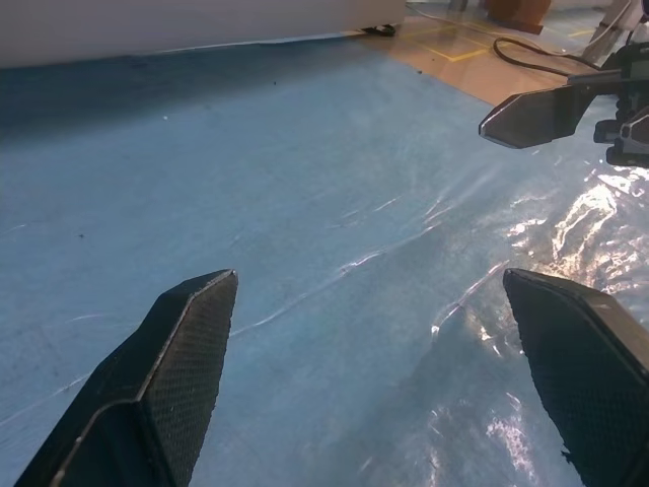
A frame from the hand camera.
Query: Estimate the true distance between the spot at <32, 234> and the wrinkled plastic sheet @ <568, 222>. [mm] Roughly is fine.
Result: 434 mm
Query: Please report the distance between the lens and the wrinkled plastic sheet @ <568, 222>. [mm] Roughly is fine.
Result: 369 mm
Query: Depth order question: does the spot at <9, 261> come after the spot at <309, 79> going away from the camera?
Result: Nope
Query: Determine whether the spot at <403, 365> is positioned farther from the camera than the spot at <364, 292>.
Result: Nope
